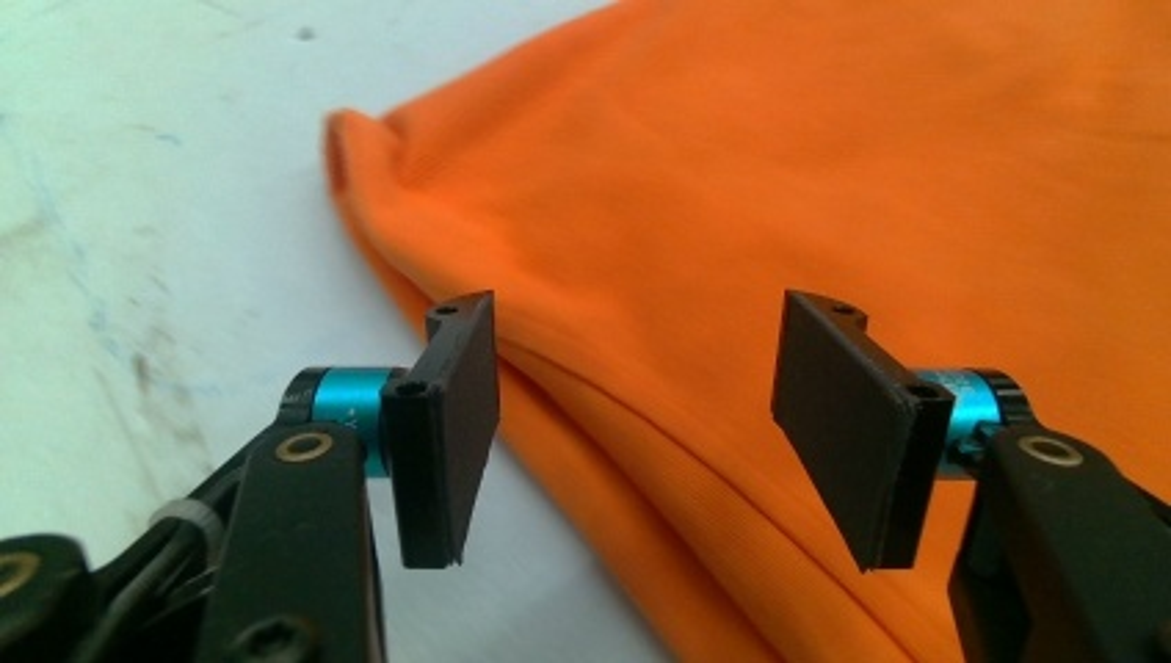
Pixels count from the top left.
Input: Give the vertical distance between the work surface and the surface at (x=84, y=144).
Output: Its height is 0.0 inches.
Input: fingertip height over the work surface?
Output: The drop is 1.3 inches.
